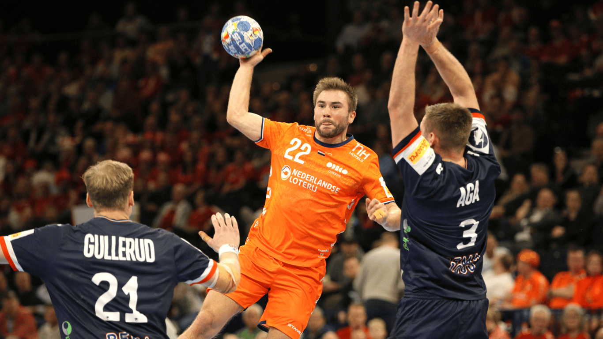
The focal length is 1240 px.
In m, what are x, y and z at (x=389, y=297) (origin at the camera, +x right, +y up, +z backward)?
(1.40, -2.03, -19.72)

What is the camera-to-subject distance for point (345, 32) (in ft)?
122

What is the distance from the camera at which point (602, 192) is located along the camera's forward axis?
68.3 ft

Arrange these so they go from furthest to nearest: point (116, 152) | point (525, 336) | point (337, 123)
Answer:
point (116, 152)
point (525, 336)
point (337, 123)

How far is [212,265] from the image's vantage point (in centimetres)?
813

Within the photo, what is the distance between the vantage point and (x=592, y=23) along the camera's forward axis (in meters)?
28.6

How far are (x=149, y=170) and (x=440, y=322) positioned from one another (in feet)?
80.5

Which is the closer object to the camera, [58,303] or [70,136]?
[58,303]

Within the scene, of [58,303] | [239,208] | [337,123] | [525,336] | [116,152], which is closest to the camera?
[58,303]

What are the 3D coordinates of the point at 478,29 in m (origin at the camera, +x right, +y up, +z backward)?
(4.48, 3.55, -31.50)

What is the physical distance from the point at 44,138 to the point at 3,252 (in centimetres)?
3151

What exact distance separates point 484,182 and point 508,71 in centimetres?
1864

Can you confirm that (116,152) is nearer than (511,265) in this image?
No

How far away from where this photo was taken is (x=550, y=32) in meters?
30.5

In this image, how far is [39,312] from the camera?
24.2 m

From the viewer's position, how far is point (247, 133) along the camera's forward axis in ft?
37.6

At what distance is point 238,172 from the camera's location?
30.1 m

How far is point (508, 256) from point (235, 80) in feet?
30.8

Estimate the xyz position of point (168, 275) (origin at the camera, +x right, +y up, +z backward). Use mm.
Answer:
(-845, -671, -7902)

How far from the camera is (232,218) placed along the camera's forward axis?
8.99 m

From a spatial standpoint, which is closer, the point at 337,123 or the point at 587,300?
the point at 337,123

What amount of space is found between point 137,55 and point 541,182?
20298 millimetres

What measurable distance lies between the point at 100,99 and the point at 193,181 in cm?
893
